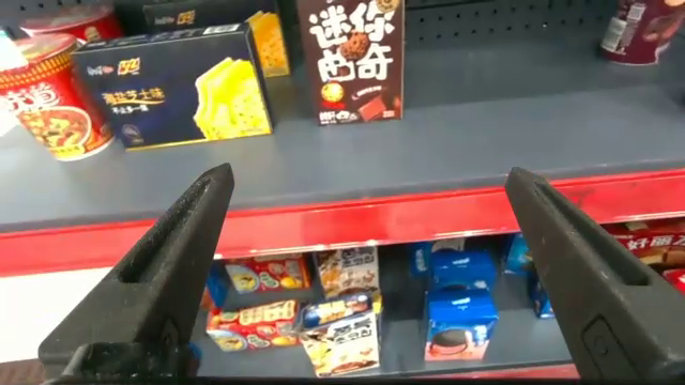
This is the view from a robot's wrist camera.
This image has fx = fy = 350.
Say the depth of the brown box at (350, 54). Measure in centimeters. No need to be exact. ~31 centimeters
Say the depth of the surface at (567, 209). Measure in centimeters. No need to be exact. ~10 centimeters
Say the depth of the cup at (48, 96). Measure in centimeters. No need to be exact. ~32 centimeters
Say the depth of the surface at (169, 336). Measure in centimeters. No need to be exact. ~8 centimeters
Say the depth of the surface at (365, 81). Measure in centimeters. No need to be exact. ~33 centimeters
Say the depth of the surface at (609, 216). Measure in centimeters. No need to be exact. ~29 centimeters
